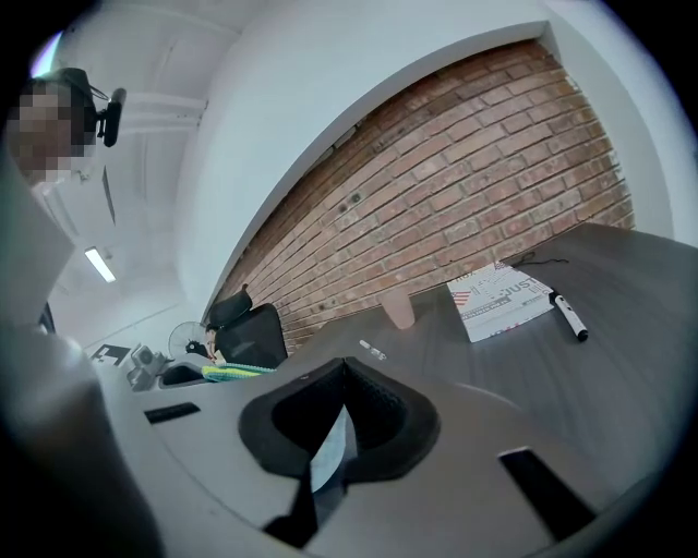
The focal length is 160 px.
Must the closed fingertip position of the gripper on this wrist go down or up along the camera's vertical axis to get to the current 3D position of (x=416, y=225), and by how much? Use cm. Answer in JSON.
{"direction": "up", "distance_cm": 24.0}

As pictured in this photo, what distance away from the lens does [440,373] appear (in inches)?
9.17

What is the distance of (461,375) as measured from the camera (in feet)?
0.663

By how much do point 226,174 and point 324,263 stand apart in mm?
859

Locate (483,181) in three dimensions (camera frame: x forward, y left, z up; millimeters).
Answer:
(389, -433, 306)

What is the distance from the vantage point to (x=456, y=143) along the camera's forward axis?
0.386 m

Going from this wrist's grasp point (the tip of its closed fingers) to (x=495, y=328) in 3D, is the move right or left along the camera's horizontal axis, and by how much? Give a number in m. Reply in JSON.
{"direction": "right", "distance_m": 0.266}

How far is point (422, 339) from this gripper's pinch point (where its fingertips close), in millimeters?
314

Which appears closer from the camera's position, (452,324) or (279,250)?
(452,324)

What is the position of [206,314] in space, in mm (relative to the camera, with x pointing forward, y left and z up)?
(2398, 2524, -663)

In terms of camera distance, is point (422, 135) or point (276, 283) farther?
point (276, 283)

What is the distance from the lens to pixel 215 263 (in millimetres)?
1235

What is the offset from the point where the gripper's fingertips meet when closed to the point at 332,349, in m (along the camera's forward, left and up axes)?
(0.437, 0.045, -0.196)

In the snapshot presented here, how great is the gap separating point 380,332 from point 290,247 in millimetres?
669

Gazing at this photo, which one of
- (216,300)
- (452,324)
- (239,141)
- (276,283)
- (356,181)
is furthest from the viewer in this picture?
(216,300)

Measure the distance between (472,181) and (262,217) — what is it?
955mm

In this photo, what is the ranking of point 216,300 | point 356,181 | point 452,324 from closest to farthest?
point 452,324
point 356,181
point 216,300

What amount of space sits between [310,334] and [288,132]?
1100 millimetres

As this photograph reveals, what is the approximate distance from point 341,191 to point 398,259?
0.366 metres

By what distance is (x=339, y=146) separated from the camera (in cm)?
57.4

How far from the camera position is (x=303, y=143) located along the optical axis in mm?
496

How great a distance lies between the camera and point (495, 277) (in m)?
0.320

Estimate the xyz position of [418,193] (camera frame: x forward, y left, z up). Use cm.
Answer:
(50.6, -24.5, 29.1)

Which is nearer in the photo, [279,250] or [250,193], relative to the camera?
[250,193]

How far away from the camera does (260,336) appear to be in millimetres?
834

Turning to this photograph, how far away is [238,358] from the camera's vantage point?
84.3cm

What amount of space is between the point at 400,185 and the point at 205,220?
5.086ft
